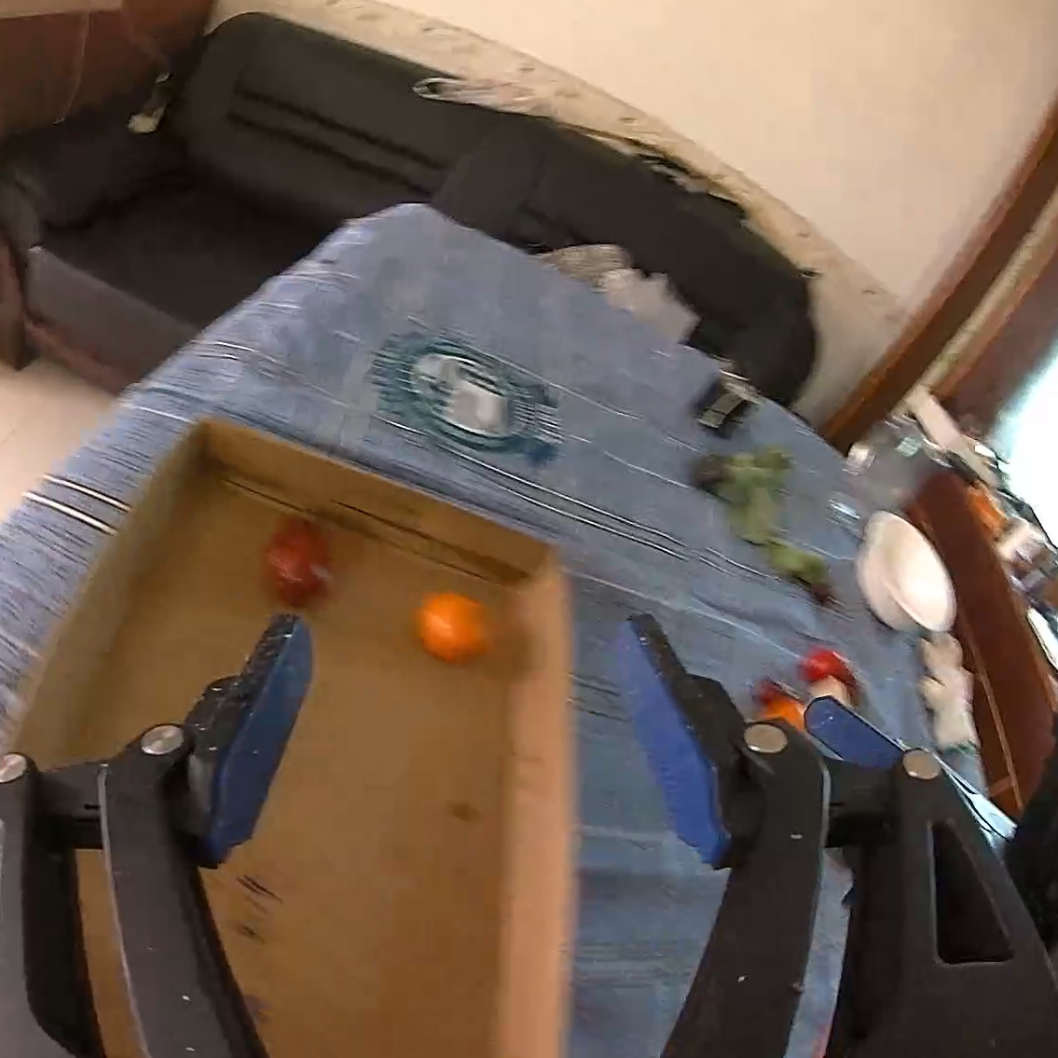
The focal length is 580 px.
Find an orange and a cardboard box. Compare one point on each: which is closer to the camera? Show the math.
Orange: at (449, 622), depth ≈ 26.2 cm
Cardboard box: at (398, 908), depth ≈ 17.9 cm
Compare the depths: 17.9 < 26.2
Closer: cardboard box
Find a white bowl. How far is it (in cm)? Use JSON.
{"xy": [915, 588], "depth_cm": 51.3}
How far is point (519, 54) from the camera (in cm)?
121.9
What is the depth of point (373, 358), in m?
0.416
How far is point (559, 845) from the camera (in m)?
0.196
